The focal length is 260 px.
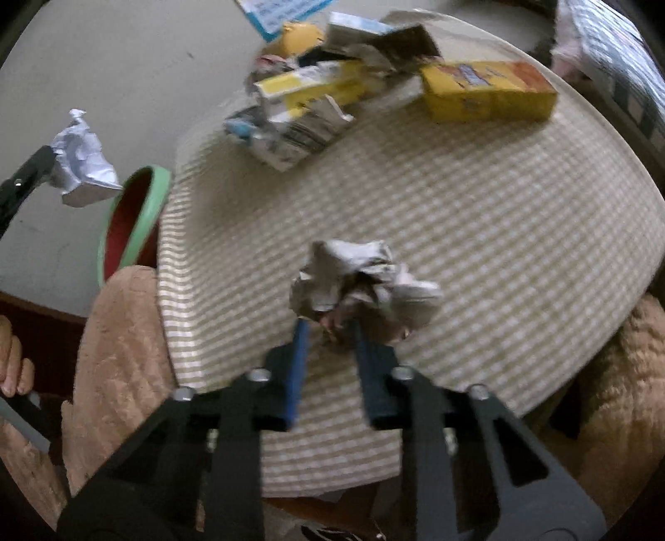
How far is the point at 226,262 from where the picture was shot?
23.4 cm

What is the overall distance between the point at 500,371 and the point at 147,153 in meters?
0.783

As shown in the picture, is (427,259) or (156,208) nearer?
(427,259)

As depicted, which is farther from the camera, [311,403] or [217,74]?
[217,74]

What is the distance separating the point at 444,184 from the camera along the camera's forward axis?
17.9cm

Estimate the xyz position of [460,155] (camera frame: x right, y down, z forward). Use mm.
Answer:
(108, -87, 180)

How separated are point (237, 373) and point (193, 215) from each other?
19.3 centimetres

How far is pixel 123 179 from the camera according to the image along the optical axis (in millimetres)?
482

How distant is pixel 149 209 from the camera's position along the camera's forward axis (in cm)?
27.2

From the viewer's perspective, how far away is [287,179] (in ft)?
0.776

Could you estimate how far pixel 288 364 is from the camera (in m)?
0.081

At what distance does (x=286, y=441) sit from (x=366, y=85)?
1.052 feet

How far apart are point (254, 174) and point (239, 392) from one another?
0.239 metres

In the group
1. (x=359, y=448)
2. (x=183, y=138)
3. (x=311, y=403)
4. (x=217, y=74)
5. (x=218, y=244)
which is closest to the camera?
(x=359, y=448)

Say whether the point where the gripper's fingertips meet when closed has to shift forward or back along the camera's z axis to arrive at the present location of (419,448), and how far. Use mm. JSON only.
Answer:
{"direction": "back", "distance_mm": 85}

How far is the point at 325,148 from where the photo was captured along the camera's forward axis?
0.759 ft

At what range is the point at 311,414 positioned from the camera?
164 millimetres

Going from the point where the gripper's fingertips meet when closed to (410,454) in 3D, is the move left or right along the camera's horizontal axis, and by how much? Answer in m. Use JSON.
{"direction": "right", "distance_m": 0.018}

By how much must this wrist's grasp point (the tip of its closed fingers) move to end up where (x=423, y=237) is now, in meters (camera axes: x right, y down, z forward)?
(0.065, -0.053, 0.045)

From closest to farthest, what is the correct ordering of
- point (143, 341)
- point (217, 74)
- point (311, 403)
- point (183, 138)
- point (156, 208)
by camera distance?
point (311, 403), point (143, 341), point (156, 208), point (183, 138), point (217, 74)

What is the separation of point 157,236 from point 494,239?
0.368 meters

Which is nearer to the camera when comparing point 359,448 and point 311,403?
point 359,448

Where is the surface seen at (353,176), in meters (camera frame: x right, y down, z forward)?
(0.020, -0.073, 0.210)

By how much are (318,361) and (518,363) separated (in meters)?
0.142

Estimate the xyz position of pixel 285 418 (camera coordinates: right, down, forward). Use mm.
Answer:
(-13, 44, 62)

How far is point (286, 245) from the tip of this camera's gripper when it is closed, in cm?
10.5

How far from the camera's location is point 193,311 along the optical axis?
0.762 ft
